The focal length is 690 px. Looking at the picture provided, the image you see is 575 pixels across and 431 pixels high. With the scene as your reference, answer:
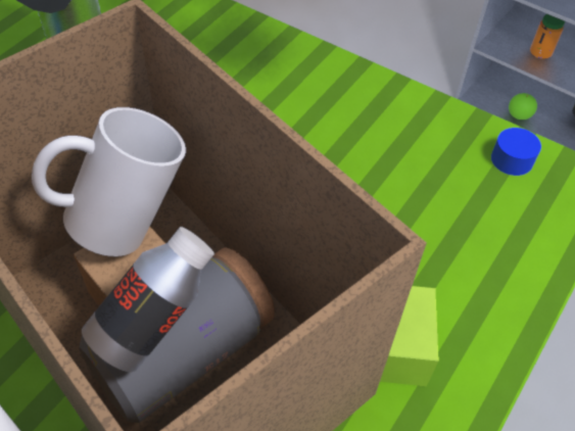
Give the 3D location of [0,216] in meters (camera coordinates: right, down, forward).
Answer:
(-0.241, 0.000, 0.567)

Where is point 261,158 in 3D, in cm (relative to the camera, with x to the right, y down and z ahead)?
(-1.8, -4.1, 49.2)

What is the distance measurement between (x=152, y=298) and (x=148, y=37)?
214mm

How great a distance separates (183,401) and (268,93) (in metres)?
0.375

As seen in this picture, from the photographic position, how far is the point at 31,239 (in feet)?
2.005

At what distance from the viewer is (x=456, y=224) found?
2.235 ft

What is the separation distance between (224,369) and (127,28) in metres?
0.289

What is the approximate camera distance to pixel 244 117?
480mm

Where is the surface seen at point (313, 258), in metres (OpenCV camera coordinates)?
(0.019, 0.032, 0.514)

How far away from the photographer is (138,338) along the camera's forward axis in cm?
45.5

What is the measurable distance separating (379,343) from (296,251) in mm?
100

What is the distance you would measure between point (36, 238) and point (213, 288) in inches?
7.60

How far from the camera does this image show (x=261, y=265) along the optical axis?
0.604 m

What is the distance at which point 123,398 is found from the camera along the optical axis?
0.494m

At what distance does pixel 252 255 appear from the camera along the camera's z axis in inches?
24.00

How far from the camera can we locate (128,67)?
22.06 inches

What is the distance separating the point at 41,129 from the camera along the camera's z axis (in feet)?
1.766
